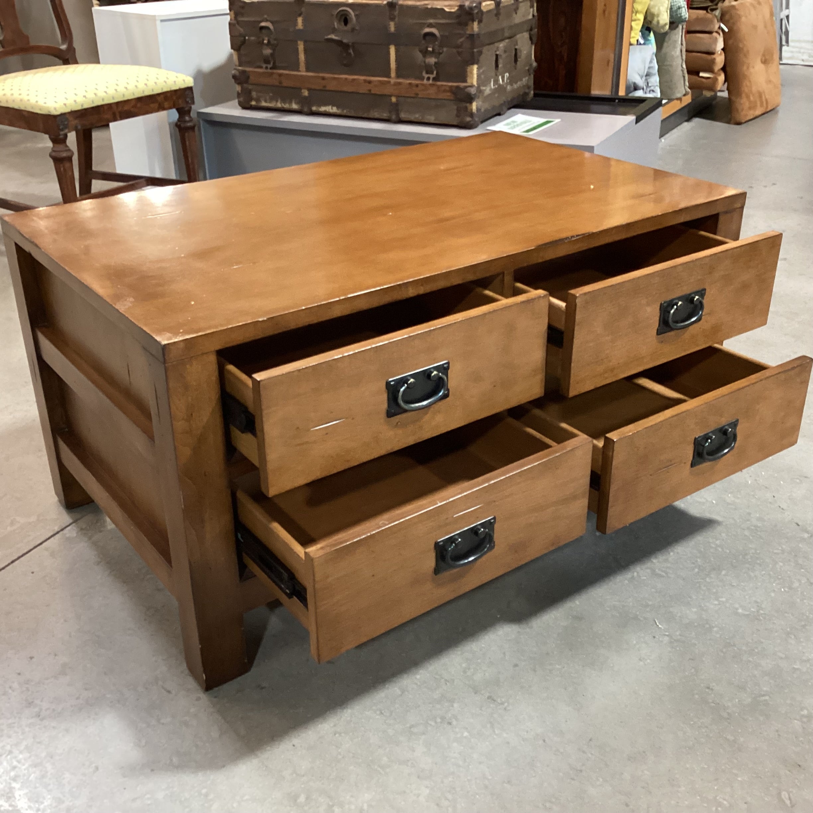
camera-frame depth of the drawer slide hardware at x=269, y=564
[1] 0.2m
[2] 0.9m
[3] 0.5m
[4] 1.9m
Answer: [4] 1.9m
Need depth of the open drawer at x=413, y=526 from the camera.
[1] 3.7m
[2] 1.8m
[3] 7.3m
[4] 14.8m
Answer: [2] 1.8m
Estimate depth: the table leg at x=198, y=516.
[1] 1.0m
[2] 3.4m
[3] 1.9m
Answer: [3] 1.9m
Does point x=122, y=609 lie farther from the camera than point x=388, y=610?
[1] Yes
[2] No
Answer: [1] Yes
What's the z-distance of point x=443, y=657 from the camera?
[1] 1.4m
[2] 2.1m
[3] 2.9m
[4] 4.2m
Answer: [2] 2.1m
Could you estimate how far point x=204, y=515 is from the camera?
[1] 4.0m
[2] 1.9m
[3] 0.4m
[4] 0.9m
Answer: [2] 1.9m
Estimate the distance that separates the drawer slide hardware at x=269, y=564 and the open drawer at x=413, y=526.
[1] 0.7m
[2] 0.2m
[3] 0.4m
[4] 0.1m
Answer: [2] 0.2m
